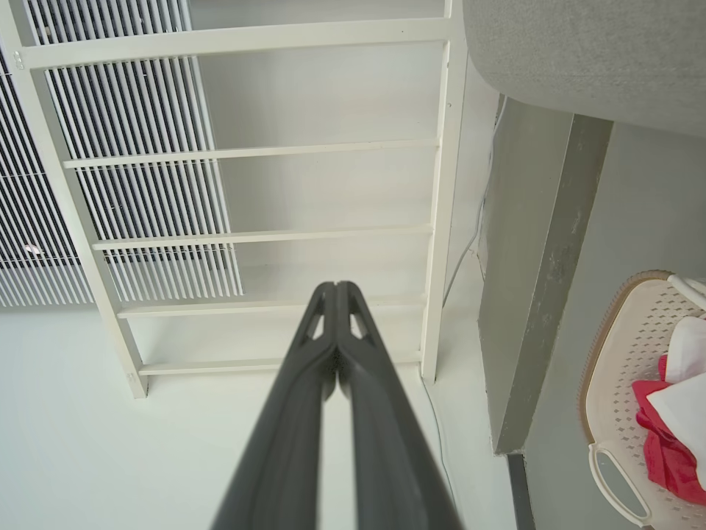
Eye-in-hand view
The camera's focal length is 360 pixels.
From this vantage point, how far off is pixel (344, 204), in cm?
107.1 centimeters
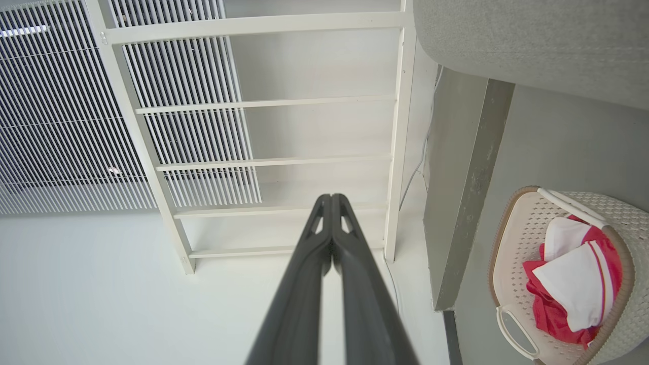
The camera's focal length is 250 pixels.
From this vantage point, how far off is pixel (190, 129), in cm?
82.1 centimeters
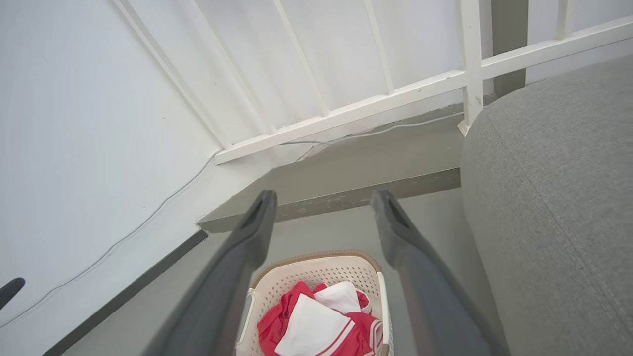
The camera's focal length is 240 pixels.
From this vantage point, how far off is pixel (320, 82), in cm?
91.1 centimeters
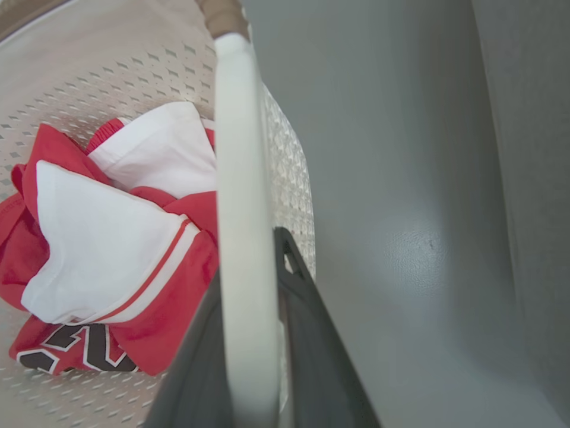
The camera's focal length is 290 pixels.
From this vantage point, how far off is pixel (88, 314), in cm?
19.8 centimeters
